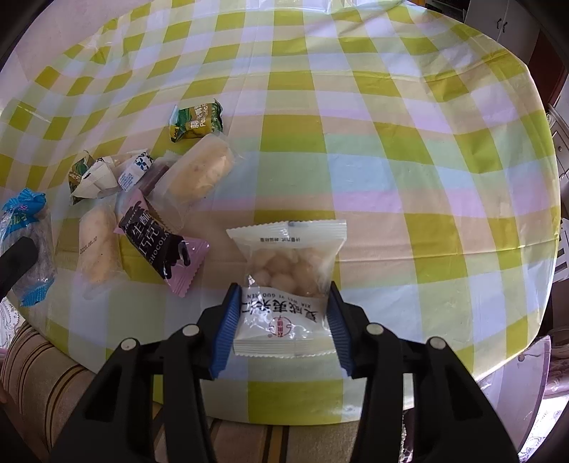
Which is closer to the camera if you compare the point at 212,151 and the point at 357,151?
The point at 212,151.
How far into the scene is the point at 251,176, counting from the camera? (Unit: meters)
About 0.165 m.
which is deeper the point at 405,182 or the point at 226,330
The point at 405,182.
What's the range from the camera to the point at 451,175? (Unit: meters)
About 0.169 m.
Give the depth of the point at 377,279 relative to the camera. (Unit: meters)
About 0.133 m.
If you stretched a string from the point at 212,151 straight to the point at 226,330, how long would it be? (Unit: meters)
About 0.126 m.
